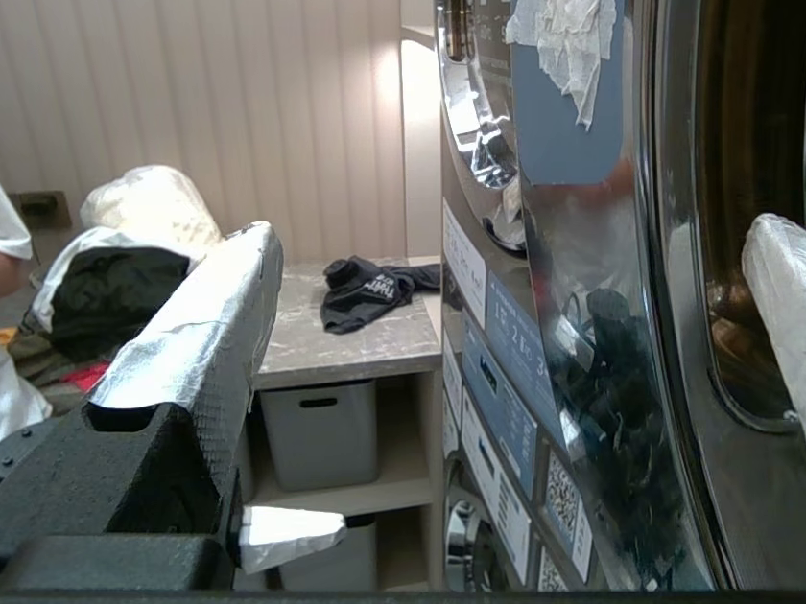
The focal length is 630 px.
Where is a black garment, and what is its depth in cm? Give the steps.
Location: (121, 281)
Edge pixels: (58, 350), (147, 247)
Apparent span = √((147 - 58)² + (350 - 247)²) = 136 px
True span ≈ 23.0 cm
Depth = focal length × true span / apparent span = 630 × 23.0 / 136 = 106.5 cm
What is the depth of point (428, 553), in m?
1.585
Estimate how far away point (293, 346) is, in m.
1.257
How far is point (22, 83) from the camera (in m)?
1.283
